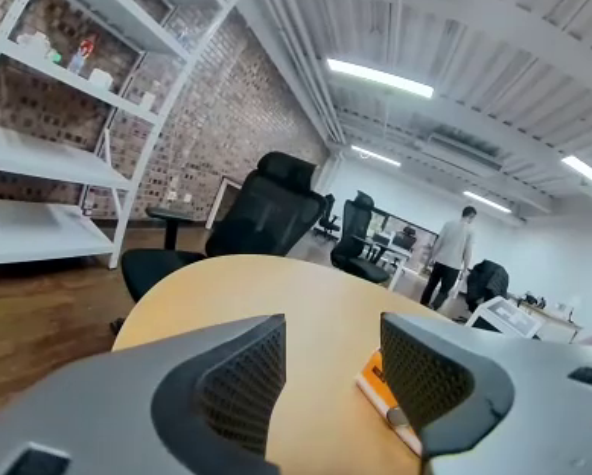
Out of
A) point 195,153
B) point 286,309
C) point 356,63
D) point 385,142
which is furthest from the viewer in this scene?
point 385,142

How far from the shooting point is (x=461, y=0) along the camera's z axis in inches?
33.05

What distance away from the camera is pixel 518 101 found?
5.142ft

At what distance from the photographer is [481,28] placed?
0.889 m

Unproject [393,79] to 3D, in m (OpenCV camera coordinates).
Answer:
(0.907, -1.506, 1.741)

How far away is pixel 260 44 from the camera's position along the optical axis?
7.040 feet

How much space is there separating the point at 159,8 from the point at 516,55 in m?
3.093

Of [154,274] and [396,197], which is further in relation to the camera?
[396,197]

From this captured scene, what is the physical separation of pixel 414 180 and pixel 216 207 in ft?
13.714

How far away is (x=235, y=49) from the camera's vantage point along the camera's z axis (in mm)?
1918

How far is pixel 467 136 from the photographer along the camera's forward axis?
2.915 meters

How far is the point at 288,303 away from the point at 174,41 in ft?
4.646

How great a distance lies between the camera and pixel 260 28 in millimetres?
1942

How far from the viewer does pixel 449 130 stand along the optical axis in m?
3.059

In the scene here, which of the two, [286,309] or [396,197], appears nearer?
[286,309]

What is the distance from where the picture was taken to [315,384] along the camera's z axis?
33.2 cm

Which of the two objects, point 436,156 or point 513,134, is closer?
point 513,134

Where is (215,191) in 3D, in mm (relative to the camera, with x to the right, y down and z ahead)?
(-1044, -569, 2890)

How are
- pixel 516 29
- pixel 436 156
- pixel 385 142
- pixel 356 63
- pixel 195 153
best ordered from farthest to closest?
pixel 385 142 > pixel 436 156 > pixel 195 153 > pixel 356 63 > pixel 516 29

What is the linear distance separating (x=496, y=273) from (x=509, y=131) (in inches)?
76.32

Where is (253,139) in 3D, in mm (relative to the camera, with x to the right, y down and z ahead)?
(-631, -1354, 3045)

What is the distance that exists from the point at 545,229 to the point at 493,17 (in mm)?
4848

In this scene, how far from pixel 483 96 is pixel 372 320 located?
10.009ft
